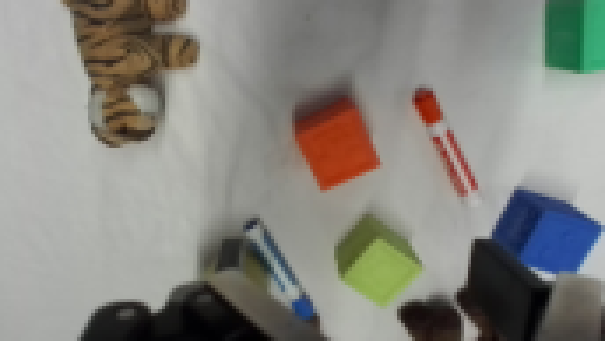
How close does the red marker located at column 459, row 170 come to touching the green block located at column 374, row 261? 66 millimeters
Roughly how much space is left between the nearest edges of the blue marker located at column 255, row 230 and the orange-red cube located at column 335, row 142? 83 millimeters
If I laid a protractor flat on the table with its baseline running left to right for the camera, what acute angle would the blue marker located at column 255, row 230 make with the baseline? 62°
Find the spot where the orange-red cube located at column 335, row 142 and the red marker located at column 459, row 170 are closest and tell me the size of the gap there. 54 millimeters
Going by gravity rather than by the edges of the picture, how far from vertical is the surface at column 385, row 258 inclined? 88°
